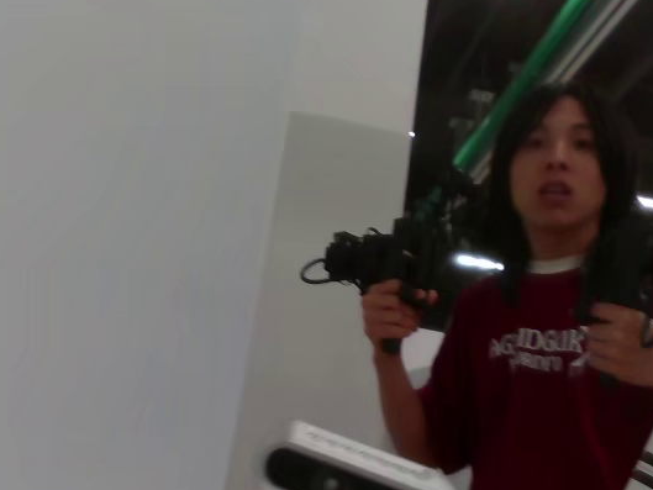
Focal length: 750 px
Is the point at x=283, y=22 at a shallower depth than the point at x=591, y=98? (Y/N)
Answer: Y
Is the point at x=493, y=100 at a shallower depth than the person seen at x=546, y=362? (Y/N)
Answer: N
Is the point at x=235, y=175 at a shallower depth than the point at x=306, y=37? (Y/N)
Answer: Y
